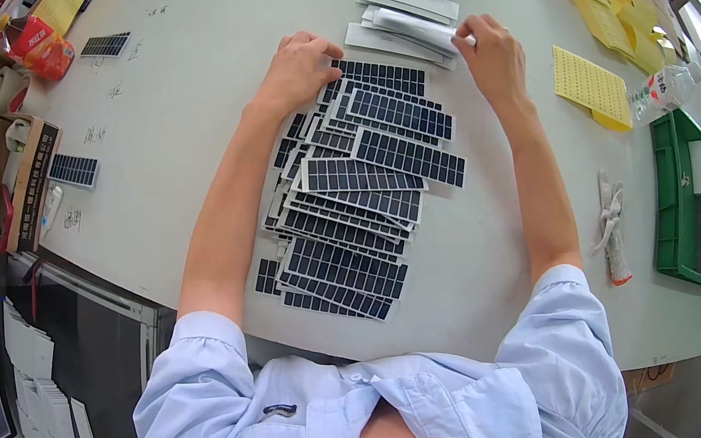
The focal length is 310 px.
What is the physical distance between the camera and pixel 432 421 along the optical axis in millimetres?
170

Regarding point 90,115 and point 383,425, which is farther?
point 90,115

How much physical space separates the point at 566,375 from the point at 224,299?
1.016 ft

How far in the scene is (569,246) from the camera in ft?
0.995

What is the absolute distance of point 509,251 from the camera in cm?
37.0

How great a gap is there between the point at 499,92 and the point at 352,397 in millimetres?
333

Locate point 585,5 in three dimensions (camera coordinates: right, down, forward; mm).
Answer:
(496, -435, 385)

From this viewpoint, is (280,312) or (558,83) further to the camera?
(558,83)

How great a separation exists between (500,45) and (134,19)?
0.559m

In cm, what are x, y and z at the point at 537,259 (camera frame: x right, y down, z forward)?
(23.0, 4.9, 33.1)

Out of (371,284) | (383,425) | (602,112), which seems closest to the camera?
(383,425)

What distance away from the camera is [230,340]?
0.785 feet

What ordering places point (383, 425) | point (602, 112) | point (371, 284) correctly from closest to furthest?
point (383, 425) < point (371, 284) < point (602, 112)

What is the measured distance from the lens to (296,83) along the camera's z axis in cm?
30.2

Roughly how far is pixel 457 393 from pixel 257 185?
26.5 cm

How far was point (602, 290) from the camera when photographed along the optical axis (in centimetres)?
37.4

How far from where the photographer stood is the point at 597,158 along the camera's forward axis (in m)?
0.388

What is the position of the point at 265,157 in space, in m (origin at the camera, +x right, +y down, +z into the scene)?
(-0.087, -0.063, 0.307)

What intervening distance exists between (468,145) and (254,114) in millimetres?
257

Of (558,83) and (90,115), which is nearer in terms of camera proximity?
(90,115)

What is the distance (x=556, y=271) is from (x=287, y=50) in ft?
1.268

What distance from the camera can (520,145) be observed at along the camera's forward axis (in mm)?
307

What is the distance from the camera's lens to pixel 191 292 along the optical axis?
27.4 centimetres
